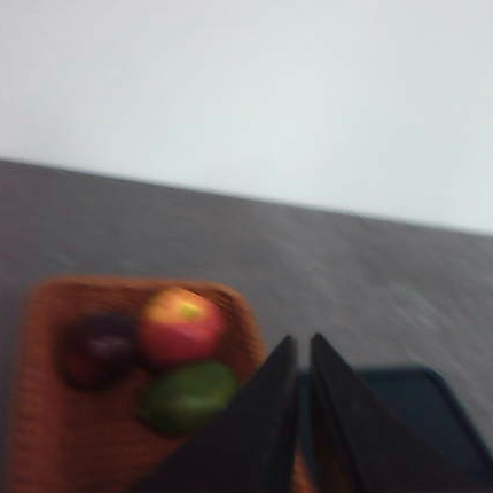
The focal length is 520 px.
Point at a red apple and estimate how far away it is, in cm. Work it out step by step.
Pixel: (182, 325)
Opposite edges: (139, 335), (223, 315)
Apparent size = √((223 - 139)² + (335 - 315)²) = 86 px
Real size ≈ 7.3 cm
Depth = focal length · real size / apparent size = 520 · 7.3 / 86 = 44.1 cm
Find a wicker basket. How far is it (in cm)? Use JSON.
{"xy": [78, 443], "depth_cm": 39.5}
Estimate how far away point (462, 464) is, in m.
0.540
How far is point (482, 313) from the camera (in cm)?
82.0
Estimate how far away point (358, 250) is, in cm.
83.7
